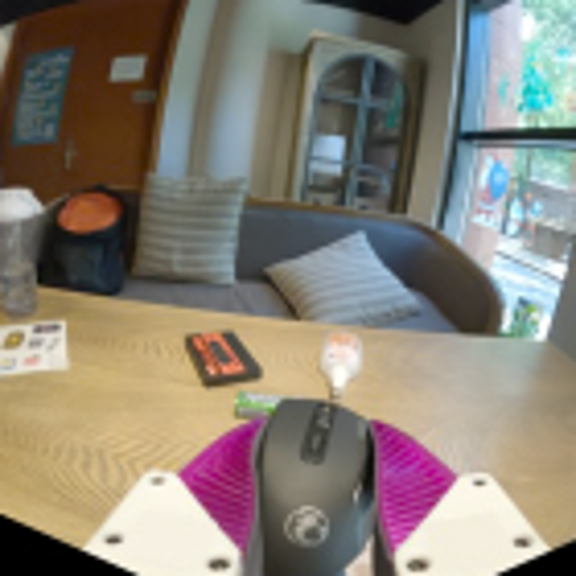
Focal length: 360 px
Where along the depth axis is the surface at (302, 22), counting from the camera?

The depth is 2299 mm.

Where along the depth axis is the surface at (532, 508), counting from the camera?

The depth is 253 mm.

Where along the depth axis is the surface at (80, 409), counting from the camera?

The depth is 352 mm.

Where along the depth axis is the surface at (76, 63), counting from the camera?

The depth is 2272 mm.

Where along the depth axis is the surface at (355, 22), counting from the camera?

The depth is 2328 mm.

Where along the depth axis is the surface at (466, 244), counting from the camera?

The depth is 1982 mm.

